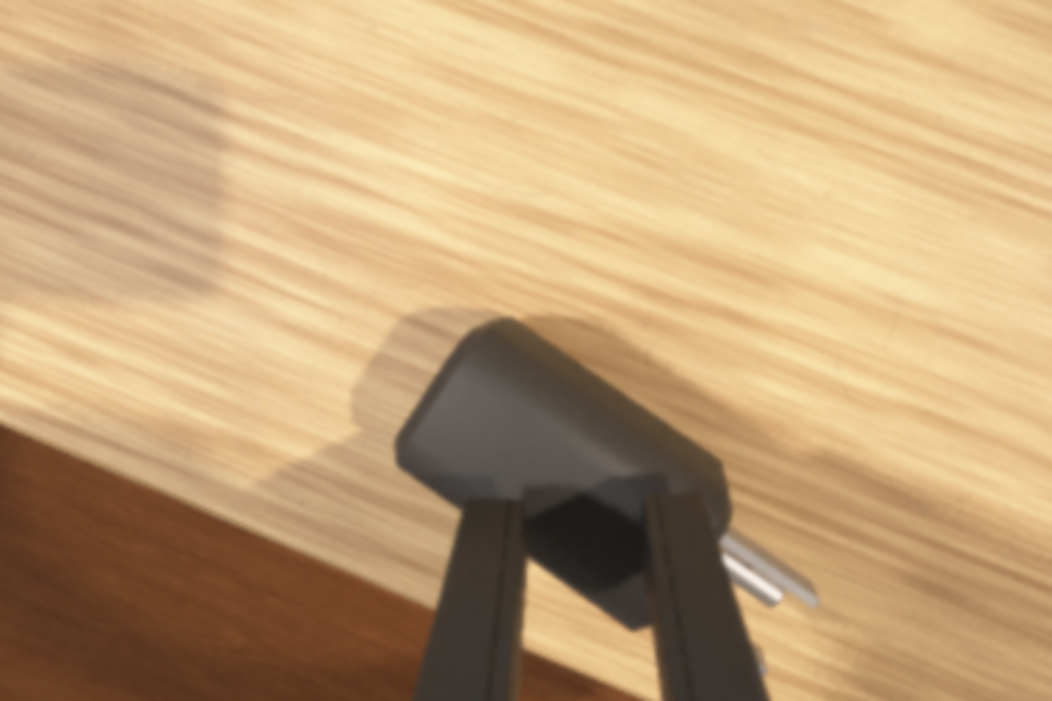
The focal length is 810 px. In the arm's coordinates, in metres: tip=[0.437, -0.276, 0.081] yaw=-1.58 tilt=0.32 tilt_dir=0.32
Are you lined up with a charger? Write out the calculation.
Charger: at (572, 467)
Spot straight below the gripper: (588, 513)
Offset right in the image ≈ -0.002 m
Offset up in the image ≈ 0.007 m
Image right, in the arm's axes = (cos(yaw), sin(yaw)) = (cos(-1.58), sin(-1.58)) = (-0.009, -1.000)
Image up, in the arm's axes = (-sin(yaw), cos(yaw)) = (1.000, -0.009)
Move = offset right * image right + offset up * image up = -0.002 * (-0.009, -1.000) + 0.007 * (1.000, -0.009) = (0.007, 0.002) m
Goal = tip + move = (0.437, -0.276) + (0.007, 0.002) = (0.444, -0.274) m
Length of the move = sqrt(0.007^2 + 0.002^2) = 0.007 m
Lined up (within 0.02 m)? 0.007 < 0.02, so yes
